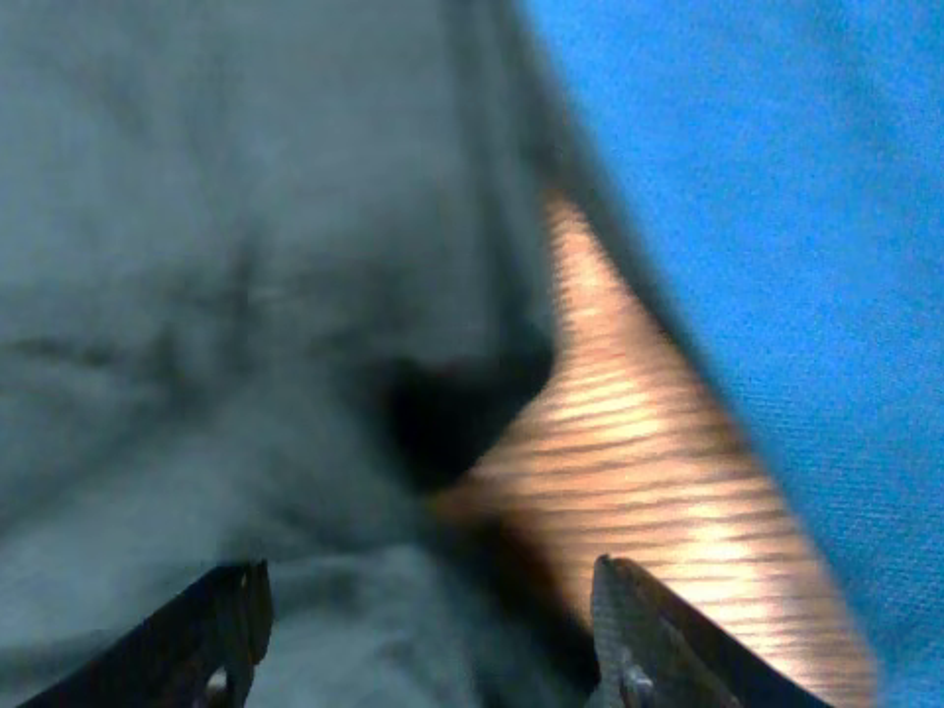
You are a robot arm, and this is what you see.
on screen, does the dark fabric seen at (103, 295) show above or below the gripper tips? In the picture, the dark fabric seen at (103, 295) is above the gripper tips.
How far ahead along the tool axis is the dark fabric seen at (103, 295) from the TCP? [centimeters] 8.3 cm from the fingertips.
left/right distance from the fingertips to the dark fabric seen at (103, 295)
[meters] 0.085 m left, approximately.
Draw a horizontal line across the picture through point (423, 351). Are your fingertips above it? No.
